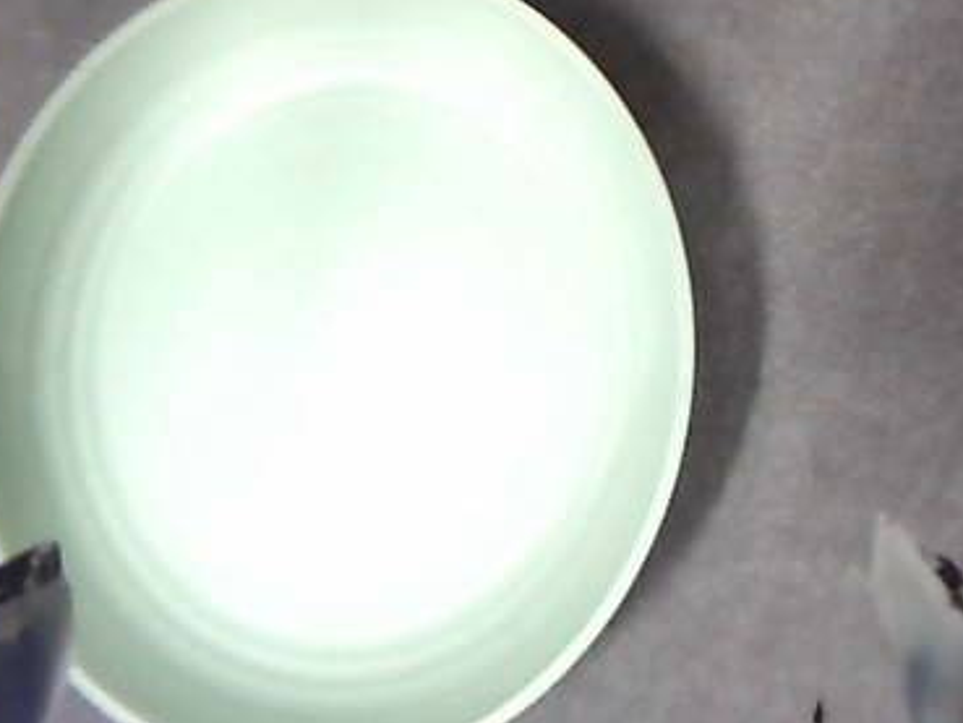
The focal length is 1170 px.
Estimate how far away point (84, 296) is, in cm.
31.7
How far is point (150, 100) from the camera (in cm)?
31.3
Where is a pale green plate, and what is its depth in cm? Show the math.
Location: (324, 327)
Endpoints: (110, 37), (547, 687)
Size in the image = sqrt((547 - 110)**2 + (687 - 37)**2) = 783 px
Actual size ~ 19.8 cm
Distance from the camera = focal length * actual size / size in the image = 1170 * 19.8 / 783 = 29.6 cm
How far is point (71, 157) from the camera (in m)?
0.31
